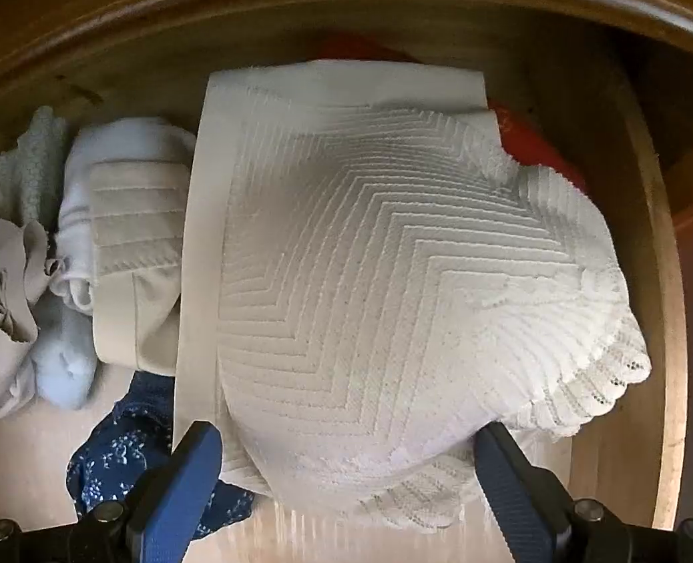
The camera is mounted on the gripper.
the cream ribbed underwear @ (403, 293) range from camera (cm) = 9.5
the open drawer @ (663, 333) range from camera (cm) = 9.6
the spot at pixel (43, 323) range from camera (cm) = 13.8
the spot at pixel (145, 491) range from camera (cm) = 7.3
the spot at pixel (584, 448) range from camera (cm) = 13.9
the spot at pixel (267, 118) range from camera (cm) = 13.0
